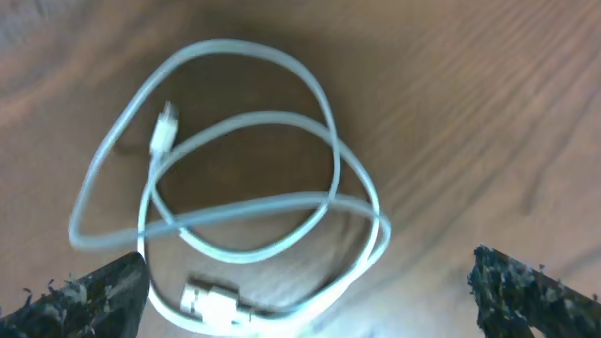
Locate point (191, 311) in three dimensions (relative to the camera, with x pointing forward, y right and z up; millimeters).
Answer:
(157, -53, -69)

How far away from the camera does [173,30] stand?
0.539 feet

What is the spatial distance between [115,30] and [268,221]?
12.3 centimetres

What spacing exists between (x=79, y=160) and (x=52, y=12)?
0.247 ft

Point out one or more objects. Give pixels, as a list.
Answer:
- white cable (212, 302)

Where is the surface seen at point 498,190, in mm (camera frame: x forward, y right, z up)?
(167, 104, -11)

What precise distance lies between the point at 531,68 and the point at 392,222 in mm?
113

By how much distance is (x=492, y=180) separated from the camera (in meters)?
0.167

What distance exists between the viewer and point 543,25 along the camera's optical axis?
17.4cm

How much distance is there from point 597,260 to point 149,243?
231 mm

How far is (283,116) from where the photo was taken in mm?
164

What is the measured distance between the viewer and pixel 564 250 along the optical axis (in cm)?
16.7

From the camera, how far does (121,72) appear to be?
0.162 metres

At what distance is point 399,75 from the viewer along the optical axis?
16.9 centimetres

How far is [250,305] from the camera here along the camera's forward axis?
0.519 feet
